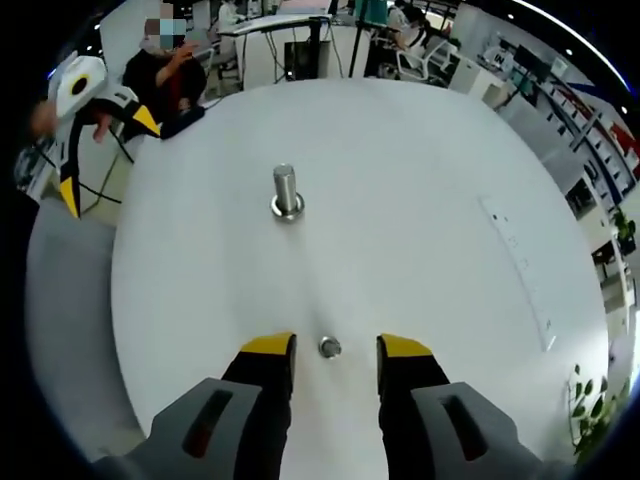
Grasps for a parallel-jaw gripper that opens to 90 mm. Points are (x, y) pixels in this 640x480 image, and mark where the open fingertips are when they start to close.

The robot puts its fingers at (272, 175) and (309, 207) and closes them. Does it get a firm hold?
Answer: Yes

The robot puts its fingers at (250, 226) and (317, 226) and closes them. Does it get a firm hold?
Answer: No

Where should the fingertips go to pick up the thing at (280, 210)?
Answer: [[265, 196], [306, 190]]

